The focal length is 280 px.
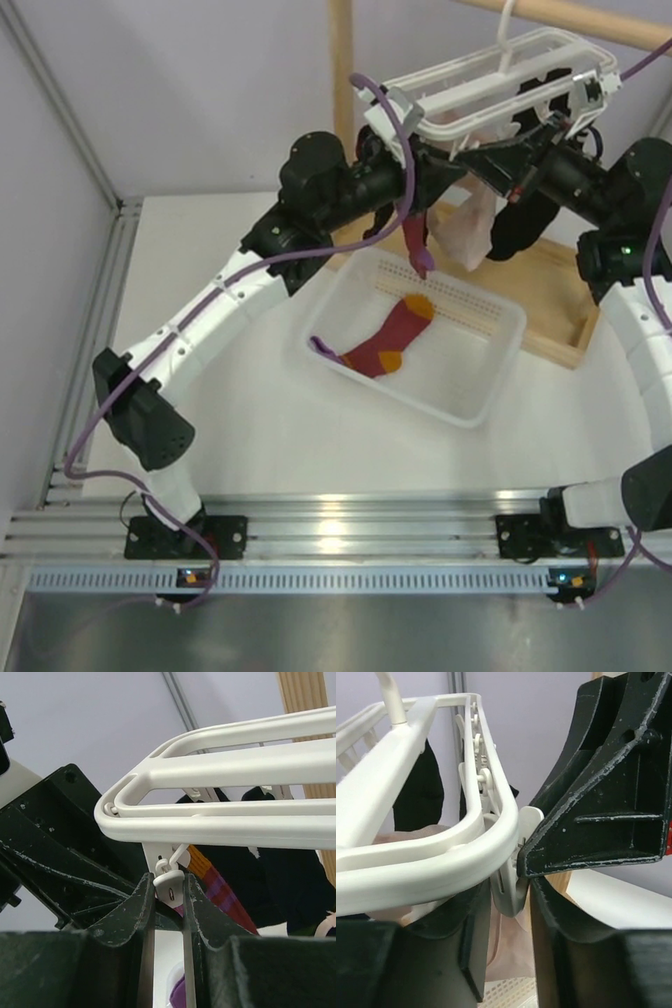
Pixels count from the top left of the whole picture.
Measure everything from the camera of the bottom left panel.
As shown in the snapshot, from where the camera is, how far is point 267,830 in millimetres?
104

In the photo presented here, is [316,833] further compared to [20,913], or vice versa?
[20,913]

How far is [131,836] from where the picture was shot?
0.463 ft

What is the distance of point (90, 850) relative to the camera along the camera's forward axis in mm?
194

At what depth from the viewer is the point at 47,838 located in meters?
0.167

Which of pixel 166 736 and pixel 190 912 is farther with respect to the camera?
pixel 166 736

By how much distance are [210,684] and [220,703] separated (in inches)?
1.95

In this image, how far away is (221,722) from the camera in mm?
731

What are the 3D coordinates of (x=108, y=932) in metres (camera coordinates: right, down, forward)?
(-0.016, 0.025, 0.074)

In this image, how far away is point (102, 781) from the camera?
825 mm

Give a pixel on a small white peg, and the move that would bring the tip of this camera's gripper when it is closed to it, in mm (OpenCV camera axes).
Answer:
(170, 884), offset (-1, 2, -2)

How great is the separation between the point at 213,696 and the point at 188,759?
607mm

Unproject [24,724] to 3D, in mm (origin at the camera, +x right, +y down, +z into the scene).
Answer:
(-360, -289, 696)

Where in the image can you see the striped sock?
[227,886]

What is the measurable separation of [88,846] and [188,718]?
0.751 metres

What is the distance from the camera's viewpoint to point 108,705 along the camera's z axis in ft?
2.484

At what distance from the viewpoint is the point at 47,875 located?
0.176 meters

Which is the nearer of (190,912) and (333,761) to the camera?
(190,912)
